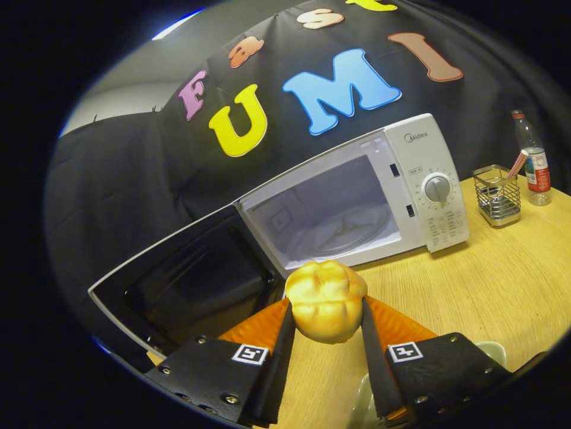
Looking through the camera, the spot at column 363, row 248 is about 0.335 m away.
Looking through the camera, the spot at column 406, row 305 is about 0.196 m away.
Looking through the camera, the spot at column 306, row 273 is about 0.134 m away.
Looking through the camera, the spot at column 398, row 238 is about 0.298 m away.
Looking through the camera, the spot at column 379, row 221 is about 0.394 m away.
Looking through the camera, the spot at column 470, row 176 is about 0.404 m away.
